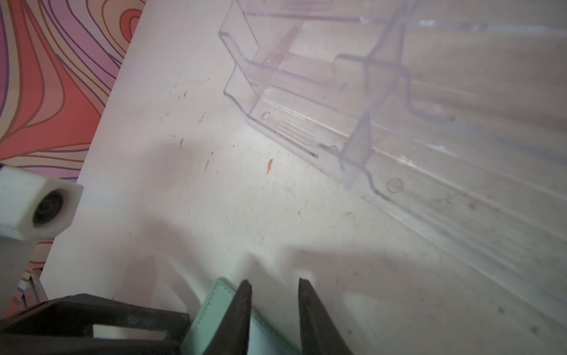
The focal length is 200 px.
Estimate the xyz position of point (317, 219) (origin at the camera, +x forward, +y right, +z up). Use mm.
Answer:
(112, 25, -22)

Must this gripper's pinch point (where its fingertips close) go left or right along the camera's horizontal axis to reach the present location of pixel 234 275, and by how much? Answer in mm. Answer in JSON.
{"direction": "left", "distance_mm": 23}

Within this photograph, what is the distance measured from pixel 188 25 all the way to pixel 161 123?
15.2cm

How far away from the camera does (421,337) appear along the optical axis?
0.077 metres

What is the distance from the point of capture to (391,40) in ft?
0.383

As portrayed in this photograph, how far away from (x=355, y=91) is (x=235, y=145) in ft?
0.313

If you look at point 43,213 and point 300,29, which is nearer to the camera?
point 43,213

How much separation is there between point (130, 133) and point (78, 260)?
0.182 metres

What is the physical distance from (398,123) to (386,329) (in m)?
0.090

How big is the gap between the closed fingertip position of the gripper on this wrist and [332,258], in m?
0.035

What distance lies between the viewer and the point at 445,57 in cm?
9.9

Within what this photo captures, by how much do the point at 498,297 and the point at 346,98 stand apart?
106 millimetres

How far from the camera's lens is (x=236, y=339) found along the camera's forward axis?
0.061 metres

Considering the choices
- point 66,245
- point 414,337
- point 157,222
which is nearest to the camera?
point 414,337

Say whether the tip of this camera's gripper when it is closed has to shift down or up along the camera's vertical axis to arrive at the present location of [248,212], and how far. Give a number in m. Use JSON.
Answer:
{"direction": "up", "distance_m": 0.028}

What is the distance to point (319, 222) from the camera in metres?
0.111

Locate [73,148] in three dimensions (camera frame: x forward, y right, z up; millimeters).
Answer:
(414, -415, 57)

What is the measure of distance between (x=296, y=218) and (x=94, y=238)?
11.81 inches

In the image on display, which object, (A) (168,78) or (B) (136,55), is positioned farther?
(B) (136,55)

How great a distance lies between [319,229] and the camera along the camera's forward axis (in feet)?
0.360

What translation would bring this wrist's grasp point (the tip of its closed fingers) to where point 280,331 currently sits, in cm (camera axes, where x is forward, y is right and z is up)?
(1.2, 0.6, -2.6)

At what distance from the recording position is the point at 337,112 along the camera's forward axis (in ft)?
0.404

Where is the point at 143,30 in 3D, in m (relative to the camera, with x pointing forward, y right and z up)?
(0.411, -0.265, 0.286)

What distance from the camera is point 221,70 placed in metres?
0.208

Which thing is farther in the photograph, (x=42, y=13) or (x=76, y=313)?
(x=42, y=13)

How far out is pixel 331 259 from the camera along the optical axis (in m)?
0.102

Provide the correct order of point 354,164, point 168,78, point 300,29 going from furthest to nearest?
point 168,78
point 300,29
point 354,164
